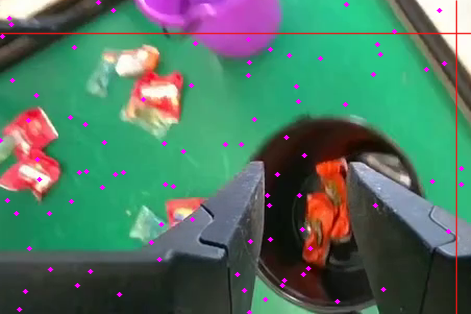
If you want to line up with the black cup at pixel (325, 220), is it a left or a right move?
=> right
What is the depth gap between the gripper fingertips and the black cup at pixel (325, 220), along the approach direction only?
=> ~18.4 cm
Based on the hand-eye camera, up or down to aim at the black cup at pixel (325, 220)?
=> down
